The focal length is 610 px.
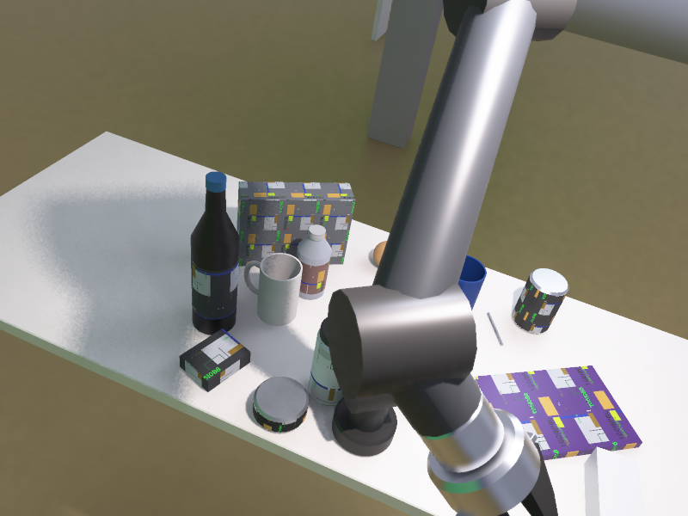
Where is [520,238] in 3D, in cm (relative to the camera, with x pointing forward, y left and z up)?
(256.0, -74.7, 8.2)

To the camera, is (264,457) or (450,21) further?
(264,457)

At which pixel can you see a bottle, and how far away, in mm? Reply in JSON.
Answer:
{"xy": [214, 261], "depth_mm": 940}

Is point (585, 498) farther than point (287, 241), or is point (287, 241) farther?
point (287, 241)

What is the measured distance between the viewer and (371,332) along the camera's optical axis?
0.380 metres

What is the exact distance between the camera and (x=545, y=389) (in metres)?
1.047

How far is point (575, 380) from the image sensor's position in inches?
42.21

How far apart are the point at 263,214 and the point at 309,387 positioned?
0.334 meters

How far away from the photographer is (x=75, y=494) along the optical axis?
4.829 ft

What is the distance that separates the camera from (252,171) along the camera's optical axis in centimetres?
264.8

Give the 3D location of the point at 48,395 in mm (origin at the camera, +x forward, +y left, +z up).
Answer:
(1666, 813, -377)

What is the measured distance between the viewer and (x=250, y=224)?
1.127 meters

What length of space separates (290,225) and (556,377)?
1.823 ft

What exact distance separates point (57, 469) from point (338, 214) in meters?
1.000

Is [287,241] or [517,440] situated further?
[287,241]

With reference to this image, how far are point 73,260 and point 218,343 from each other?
35.9cm

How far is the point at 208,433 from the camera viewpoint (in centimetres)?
165.0

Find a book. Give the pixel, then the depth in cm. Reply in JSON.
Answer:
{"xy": [562, 409], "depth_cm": 101.8}

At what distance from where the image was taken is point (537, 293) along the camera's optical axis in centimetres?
111.0

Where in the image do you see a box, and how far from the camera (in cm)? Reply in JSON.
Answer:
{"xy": [214, 359], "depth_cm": 97.2}
